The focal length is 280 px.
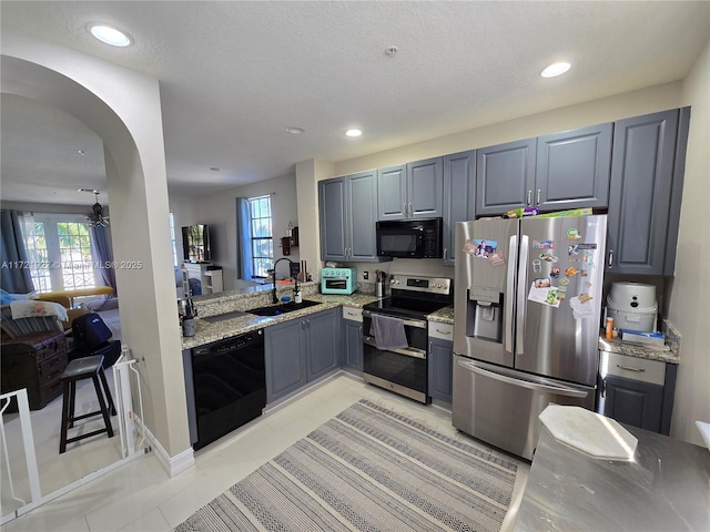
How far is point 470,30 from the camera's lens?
143 centimetres

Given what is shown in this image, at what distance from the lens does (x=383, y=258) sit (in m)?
3.29

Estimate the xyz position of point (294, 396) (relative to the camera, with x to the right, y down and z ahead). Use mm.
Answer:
(-616, 1328, 2900)

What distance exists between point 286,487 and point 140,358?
1438 millimetres

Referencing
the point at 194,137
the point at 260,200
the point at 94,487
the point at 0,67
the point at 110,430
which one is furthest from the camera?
the point at 260,200

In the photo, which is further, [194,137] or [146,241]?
[194,137]

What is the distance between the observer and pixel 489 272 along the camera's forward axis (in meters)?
2.05

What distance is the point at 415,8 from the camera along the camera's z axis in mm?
1279

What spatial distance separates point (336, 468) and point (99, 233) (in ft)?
27.1

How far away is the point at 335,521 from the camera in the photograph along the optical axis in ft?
5.41

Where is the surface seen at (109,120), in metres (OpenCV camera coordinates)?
(-1.46, -0.87, 1.70)

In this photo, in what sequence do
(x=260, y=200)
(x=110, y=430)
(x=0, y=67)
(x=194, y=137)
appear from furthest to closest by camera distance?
(x=260, y=200) → (x=194, y=137) → (x=110, y=430) → (x=0, y=67)

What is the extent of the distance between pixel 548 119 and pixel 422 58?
147 centimetres

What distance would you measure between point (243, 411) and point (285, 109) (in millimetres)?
2512

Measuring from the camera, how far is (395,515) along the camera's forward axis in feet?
5.51

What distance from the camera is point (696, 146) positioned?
1594 mm

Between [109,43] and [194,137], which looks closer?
[109,43]

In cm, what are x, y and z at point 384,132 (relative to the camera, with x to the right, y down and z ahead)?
(29, -132, 282)

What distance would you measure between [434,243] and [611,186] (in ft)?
4.35

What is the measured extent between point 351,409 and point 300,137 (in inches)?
108

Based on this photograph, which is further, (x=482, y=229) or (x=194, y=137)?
(x=194, y=137)

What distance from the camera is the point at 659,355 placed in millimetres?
1659

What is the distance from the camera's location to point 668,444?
103cm
